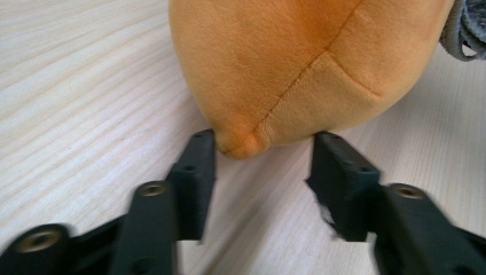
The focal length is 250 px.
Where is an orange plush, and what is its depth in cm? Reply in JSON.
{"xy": [299, 65], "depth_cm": 9.0}
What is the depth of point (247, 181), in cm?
13.1
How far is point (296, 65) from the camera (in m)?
0.09
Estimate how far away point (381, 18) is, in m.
0.08
